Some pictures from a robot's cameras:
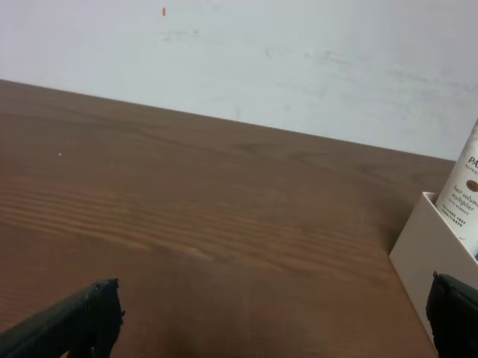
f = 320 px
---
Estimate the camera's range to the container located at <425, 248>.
~11.4 inches
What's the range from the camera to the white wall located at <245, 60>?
~21.8 inches
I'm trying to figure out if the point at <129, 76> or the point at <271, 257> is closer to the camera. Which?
the point at <271, 257>
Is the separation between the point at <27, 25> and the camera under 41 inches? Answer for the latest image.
yes
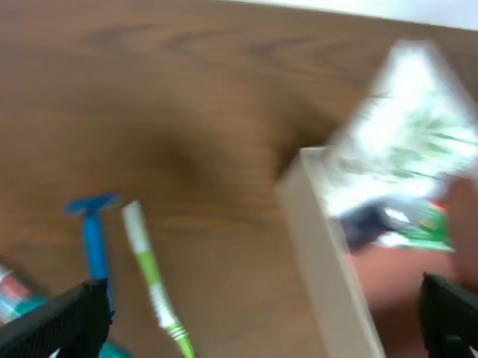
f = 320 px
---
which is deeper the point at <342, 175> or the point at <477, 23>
the point at <477, 23>
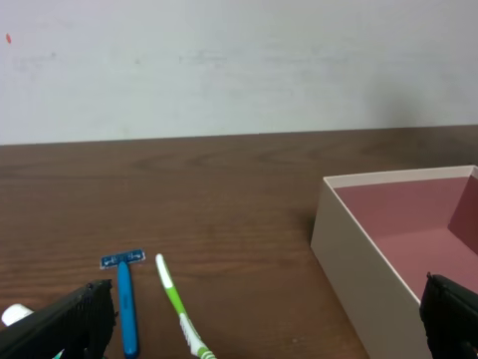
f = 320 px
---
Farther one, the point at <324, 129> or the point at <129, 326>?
the point at <324, 129>
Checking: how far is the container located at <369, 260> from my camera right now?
~9.6 inches
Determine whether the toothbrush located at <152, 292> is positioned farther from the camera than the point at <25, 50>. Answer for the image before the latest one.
no
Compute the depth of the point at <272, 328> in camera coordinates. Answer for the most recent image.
~10.9 inches
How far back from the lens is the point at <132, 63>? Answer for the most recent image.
~21.0 inches
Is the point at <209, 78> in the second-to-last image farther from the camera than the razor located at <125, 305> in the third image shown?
yes
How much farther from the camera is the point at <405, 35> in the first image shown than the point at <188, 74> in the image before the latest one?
3.6 inches
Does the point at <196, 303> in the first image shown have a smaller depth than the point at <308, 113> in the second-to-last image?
yes
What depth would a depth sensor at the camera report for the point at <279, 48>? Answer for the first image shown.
~21.1 inches
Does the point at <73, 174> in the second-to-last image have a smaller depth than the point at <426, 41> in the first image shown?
yes
